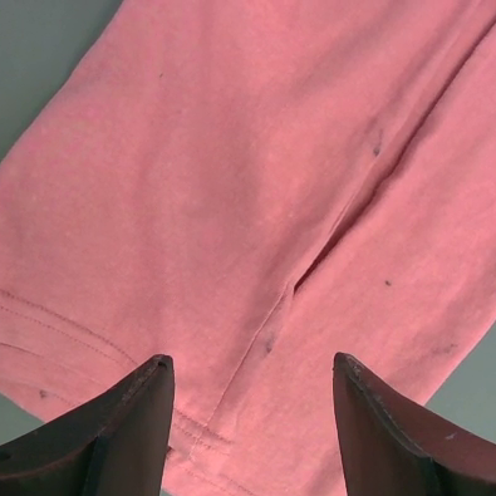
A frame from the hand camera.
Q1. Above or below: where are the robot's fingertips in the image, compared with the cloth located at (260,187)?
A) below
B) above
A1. A)

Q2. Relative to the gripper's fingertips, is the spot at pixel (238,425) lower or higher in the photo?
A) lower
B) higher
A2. A)

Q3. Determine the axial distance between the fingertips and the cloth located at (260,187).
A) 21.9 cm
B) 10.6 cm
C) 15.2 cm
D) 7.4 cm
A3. B)

